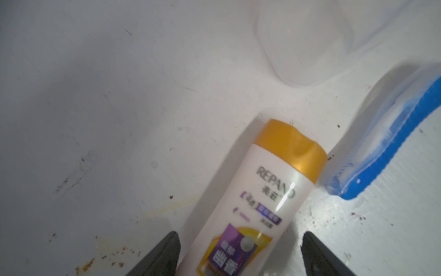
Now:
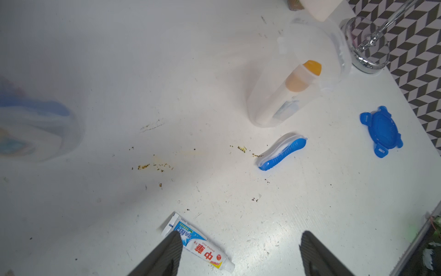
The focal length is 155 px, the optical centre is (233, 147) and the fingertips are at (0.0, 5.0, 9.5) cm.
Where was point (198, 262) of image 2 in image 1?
out of view
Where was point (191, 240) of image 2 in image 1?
out of view
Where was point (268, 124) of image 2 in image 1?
[326, 72]
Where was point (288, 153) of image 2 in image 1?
[411, 128]
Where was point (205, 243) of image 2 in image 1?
out of view
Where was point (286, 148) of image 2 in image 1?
[403, 120]
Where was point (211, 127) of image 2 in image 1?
[191, 130]
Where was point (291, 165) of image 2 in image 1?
[416, 155]
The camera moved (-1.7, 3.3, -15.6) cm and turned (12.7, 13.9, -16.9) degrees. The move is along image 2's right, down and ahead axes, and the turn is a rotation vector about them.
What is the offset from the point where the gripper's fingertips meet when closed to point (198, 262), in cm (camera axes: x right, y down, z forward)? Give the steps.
In image 1: out of view, so can't triangulate
Depth by eye ≈ 20.9 cm
Right of the camera ≈ -4.8 cm
Down from the camera ≈ 14.5 cm
Offset = (right, down, depth) − fingertips = (-4.8, 14.5, 20.9) − (0.0, 5.0, 9.5) = (-4.8, 9.5, 11.4) cm
Between the fingers? no
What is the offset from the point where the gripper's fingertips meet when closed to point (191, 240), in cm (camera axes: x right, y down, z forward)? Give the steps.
In image 1: out of view, so can't triangulate
Depth by eye ≈ 20.4 cm
Right of the camera ≈ -5.6 cm
Down from the camera ≈ 11.5 cm
Offset = (right, down, depth) − fingertips = (-5.6, 11.5, 20.4) − (0.0, 5.0, 9.5) = (-5.6, 6.5, 10.9) cm
Between the fingers? no
